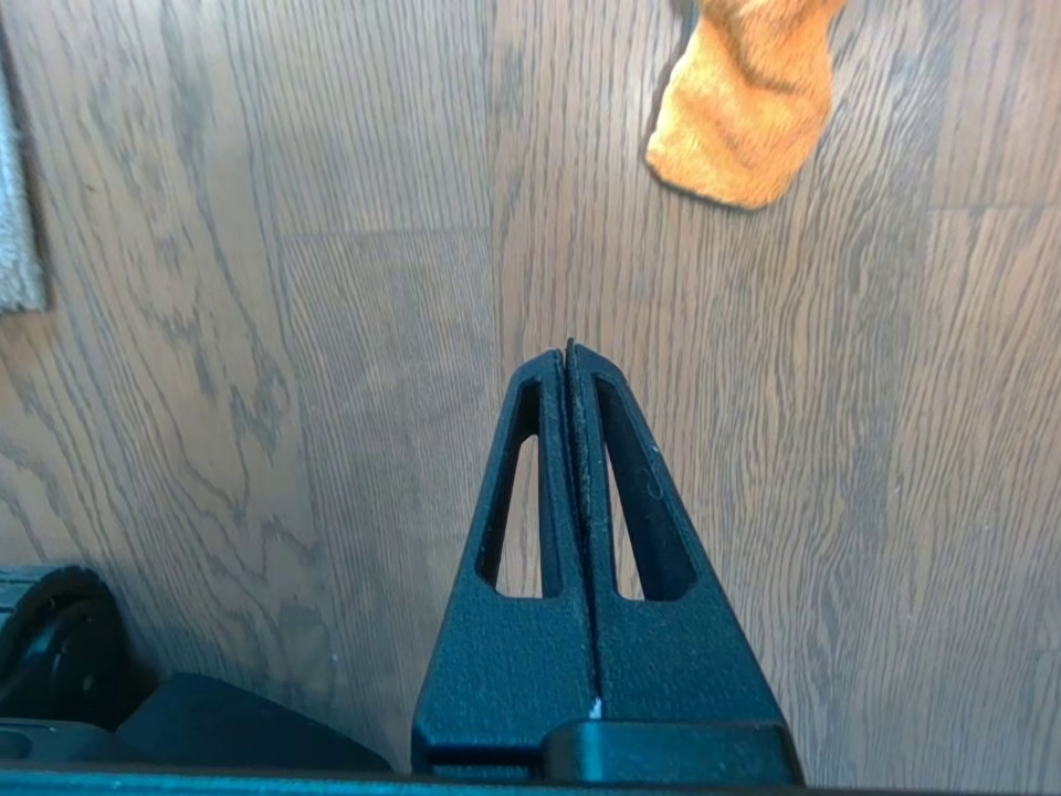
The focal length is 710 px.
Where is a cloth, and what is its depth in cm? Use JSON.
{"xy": [743, 114], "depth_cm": 36.3}
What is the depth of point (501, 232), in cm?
41.6
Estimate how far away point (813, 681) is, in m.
0.522
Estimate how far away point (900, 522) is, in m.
0.476
